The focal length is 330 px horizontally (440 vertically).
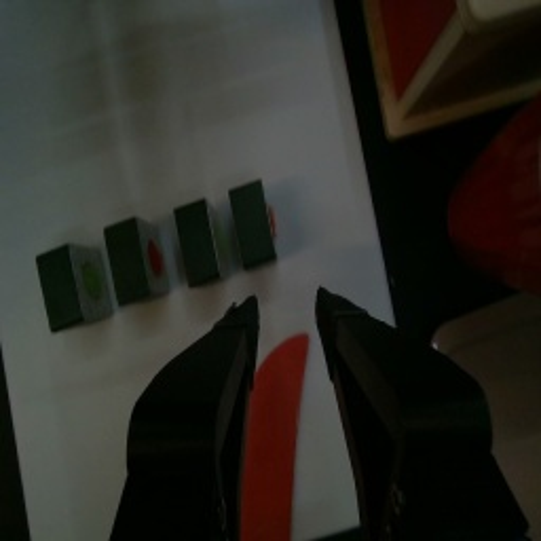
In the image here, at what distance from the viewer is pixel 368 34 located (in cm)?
22.7

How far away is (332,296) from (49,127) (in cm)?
22.5

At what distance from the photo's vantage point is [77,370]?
22.6 centimetres

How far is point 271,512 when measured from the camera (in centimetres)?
22.0

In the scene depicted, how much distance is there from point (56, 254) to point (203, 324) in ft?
0.31

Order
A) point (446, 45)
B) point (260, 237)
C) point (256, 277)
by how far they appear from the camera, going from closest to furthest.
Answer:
point (446, 45) < point (260, 237) < point (256, 277)

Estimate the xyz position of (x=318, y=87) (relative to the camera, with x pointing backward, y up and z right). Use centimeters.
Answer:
(-22.9, 9.5, 3.1)

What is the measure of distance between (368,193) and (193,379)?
0.18 metres

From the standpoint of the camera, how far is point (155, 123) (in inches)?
9.08

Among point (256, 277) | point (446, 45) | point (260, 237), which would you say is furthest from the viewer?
point (256, 277)

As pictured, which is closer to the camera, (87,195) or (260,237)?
(260,237)

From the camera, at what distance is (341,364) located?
12.2cm

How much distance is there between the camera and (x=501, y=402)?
217 millimetres

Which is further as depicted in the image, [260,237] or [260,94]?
[260,94]

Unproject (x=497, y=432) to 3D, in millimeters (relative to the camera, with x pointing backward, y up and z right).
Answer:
(-216, -80, 149)

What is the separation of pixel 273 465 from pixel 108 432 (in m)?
0.11

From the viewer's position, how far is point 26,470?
226 millimetres

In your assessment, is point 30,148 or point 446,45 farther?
point 30,148

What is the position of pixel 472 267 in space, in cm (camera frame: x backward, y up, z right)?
(-21.7, 0.2, 13.2)

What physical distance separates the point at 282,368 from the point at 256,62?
0.524 feet

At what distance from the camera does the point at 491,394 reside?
0.22m

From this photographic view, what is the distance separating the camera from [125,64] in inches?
9.15

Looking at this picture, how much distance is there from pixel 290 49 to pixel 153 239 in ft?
0.45
